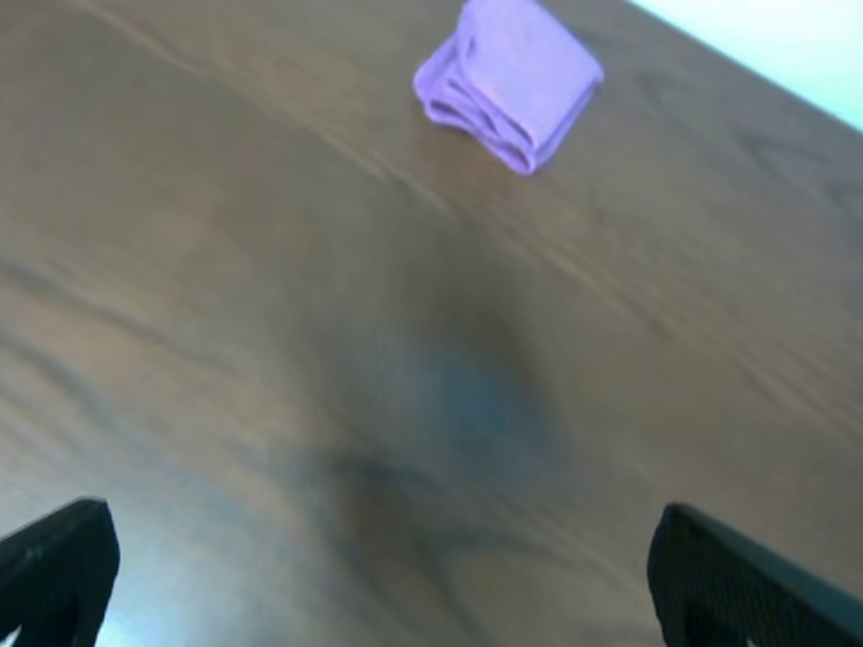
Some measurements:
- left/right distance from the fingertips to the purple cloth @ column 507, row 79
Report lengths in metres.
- 0.097 m to the right
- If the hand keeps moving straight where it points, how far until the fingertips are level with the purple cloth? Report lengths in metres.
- roughly 0.402 m
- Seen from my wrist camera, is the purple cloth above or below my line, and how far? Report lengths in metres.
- 0.045 m up
